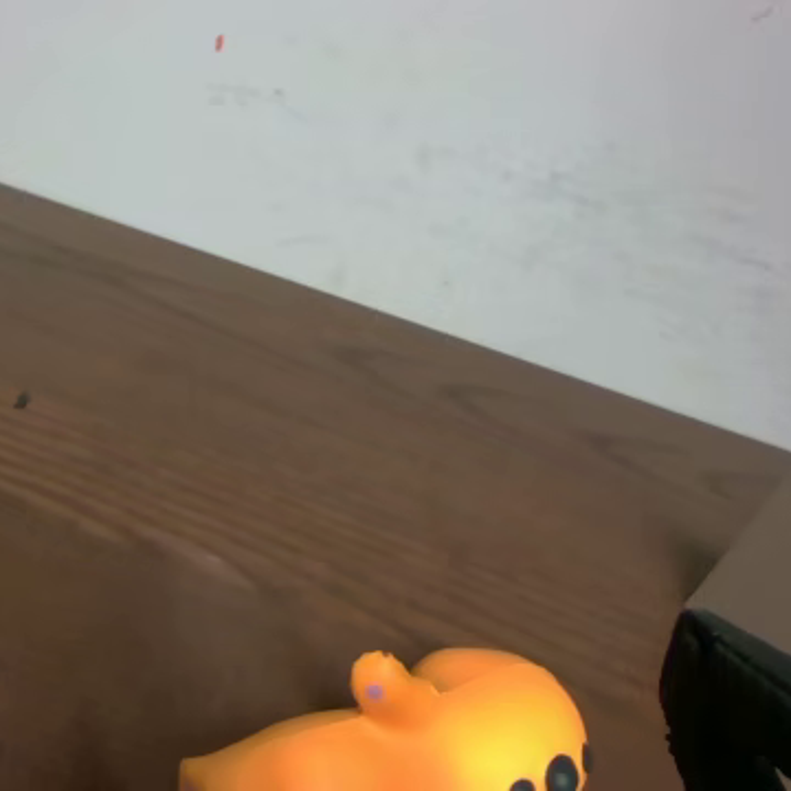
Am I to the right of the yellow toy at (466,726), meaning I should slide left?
No

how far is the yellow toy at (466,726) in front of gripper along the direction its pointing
Around 3.0 inches forward.

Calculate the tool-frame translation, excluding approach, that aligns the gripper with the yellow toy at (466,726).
Shift 1.8 inches right and 4.2 inches down.

